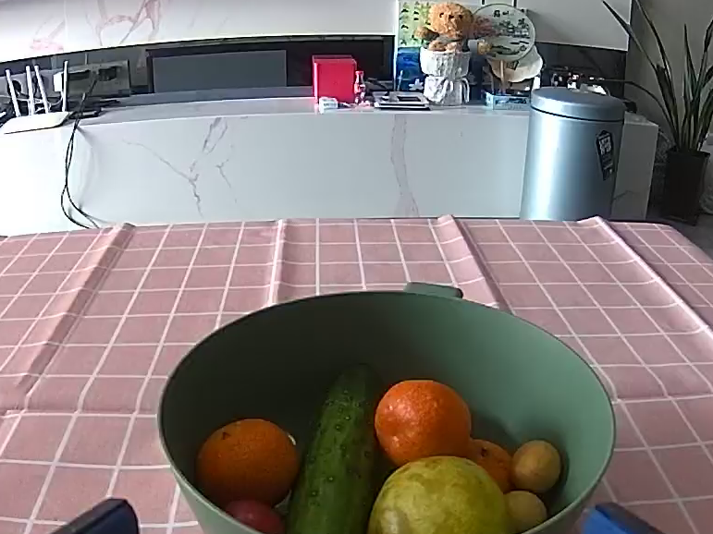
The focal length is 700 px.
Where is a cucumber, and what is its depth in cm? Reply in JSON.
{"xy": [335, 488], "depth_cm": 29.1}
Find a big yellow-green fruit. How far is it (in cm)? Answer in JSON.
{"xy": [437, 504], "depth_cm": 26.5}
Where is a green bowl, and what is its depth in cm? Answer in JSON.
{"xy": [273, 363], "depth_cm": 36.4}
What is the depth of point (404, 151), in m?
1.82
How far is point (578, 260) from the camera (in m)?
0.64
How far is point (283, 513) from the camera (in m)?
0.30
